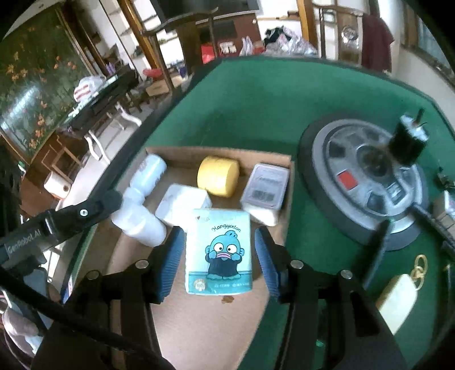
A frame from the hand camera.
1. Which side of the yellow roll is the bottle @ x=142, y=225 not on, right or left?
right
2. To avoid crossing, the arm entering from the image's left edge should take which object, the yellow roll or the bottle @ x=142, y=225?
the bottle
